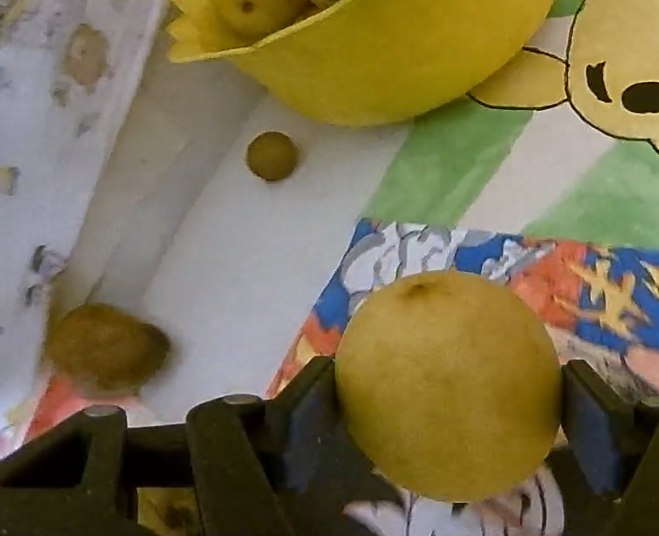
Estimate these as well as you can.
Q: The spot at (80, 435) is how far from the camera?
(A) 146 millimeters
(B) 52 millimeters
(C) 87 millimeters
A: C
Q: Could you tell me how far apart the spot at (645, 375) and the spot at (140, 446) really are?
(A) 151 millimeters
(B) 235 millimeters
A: A
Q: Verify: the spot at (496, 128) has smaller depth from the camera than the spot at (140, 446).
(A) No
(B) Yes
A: A
